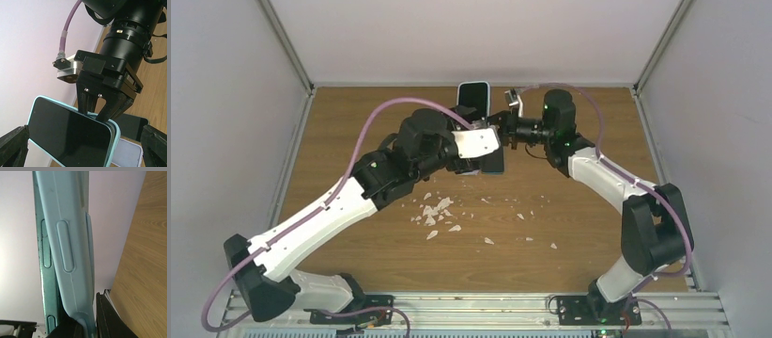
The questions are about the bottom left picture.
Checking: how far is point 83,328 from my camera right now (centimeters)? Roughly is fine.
Approximately 6 cm.
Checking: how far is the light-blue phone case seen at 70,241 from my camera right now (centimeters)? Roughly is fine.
Approximately 5 cm.
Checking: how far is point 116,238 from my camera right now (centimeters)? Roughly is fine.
Approximately 71 cm.
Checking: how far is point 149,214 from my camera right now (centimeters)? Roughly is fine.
Approximately 50 cm.
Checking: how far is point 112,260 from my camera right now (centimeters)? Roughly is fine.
Approximately 74 cm.
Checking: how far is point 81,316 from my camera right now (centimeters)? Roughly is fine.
Approximately 6 cm.
